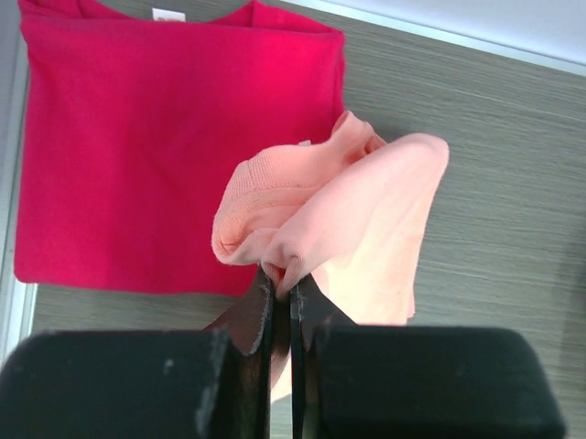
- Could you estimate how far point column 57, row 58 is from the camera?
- From the lens, point column 57, row 58 is about 0.274 m away.
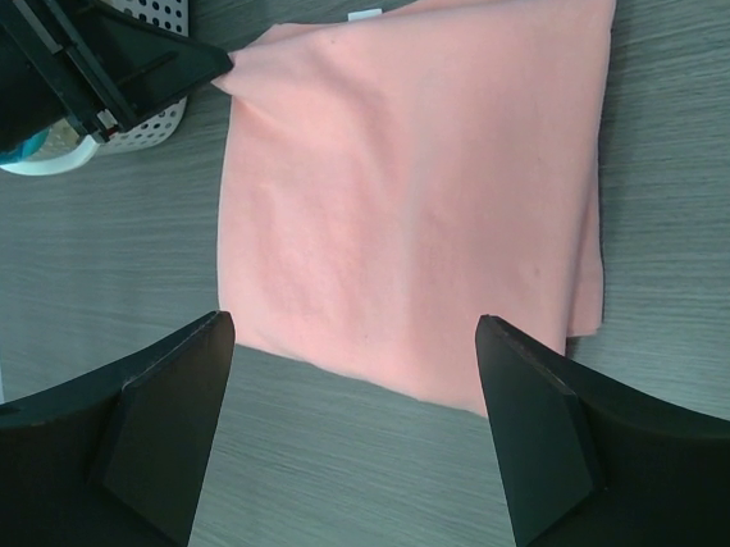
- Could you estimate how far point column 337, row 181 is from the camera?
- From the lens, point column 337, row 181 is about 0.305 m away.
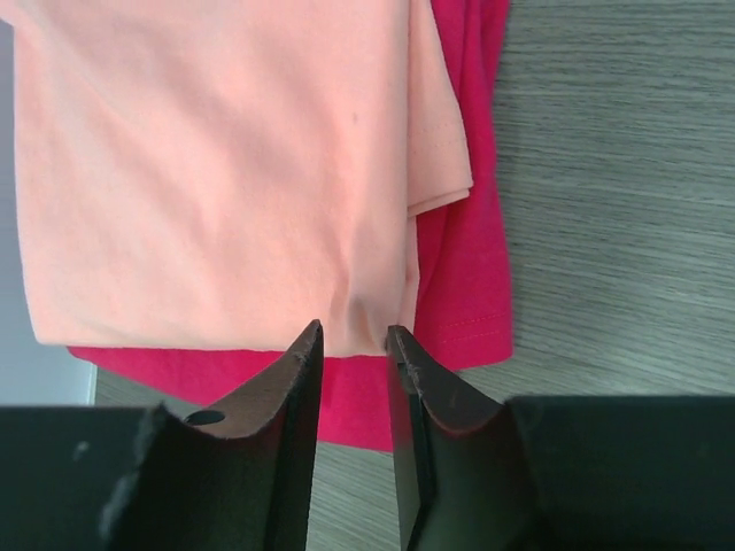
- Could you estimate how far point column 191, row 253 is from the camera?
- From the lens, point column 191, row 253 is about 0.196 m away.
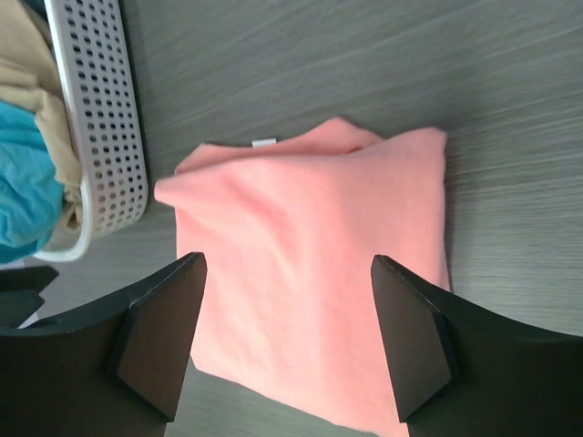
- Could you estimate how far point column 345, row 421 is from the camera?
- From the lens, point column 345, row 421 is about 0.274 m away.
